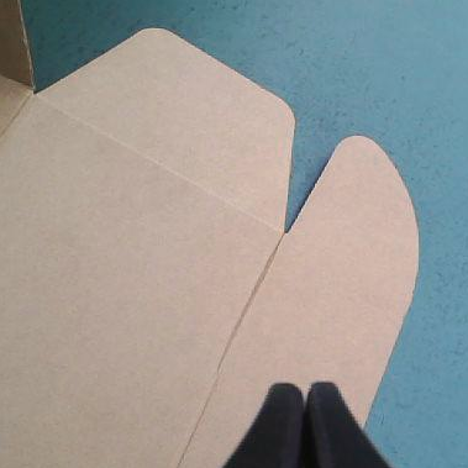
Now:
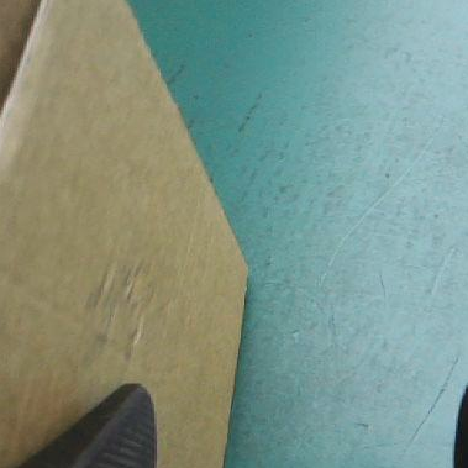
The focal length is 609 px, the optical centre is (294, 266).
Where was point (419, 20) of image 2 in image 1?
[309, 28]
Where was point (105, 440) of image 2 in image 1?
on the gripper
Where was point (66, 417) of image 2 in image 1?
moved
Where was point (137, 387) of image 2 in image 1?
on the gripper
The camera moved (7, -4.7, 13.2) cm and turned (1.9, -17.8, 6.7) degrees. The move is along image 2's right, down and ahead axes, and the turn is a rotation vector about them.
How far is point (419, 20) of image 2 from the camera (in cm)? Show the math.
Match in image 1: (309, 28)
Lens distortion: small
Corrected for the turn = (309, 28) rotated by (-1.9, 17.8, -6.7) degrees = (476, 28)
Shift in x = 476 - 419 = 57 px
Pixels from centre = 476 - 294 = 182 px
Depth = (focal length * move right - pixels from centre * move ahead) / shift = (609 * 7 - 182 * 13.2) / 57 = (4263 - 2402.4) / 57 = 1860.6 / 57 = 32.6 cm
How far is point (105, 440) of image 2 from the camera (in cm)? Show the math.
Match in image 1: it moves with the camera, so can't triangulate
Estimated depth ~ 9.6 cm
